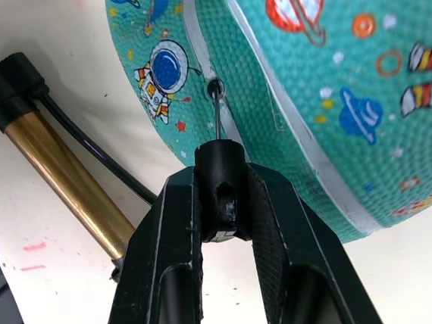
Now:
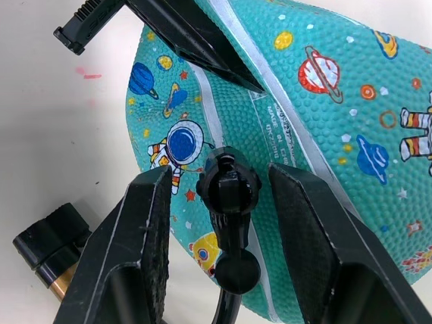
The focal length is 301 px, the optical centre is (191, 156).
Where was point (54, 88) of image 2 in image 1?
out of view
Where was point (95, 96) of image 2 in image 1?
[81, 0]
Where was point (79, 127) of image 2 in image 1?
[70, 40]
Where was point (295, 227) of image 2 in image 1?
on the gripper
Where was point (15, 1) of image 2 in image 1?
out of view
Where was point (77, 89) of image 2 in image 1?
out of view
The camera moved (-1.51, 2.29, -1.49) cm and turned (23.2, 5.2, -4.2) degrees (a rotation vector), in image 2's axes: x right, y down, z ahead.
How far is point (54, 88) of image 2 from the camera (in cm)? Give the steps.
Same point in image 1: out of view, so can't triangulate
Depth ≈ 24.5 cm
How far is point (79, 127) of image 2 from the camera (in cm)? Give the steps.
Same point in image 1: (70, 40)
Lens distortion: small
Corrected for the turn = (70, 40) rotated by (-23.2, -5.2, 4.2) degrees = (51, 156)
Shift in y = 156 − 127 = 29 px
Pixels from centre = 156 − 156 = 0 px
Depth = (focal length × move down − pixels from centre × move ahead) ÷ shift = (301 × 2.29 − 0 × (-1.49)) ÷ 29 = (689.29 − 0) ÷ 29 = 689.29 ÷ 29 = 23.8 cm
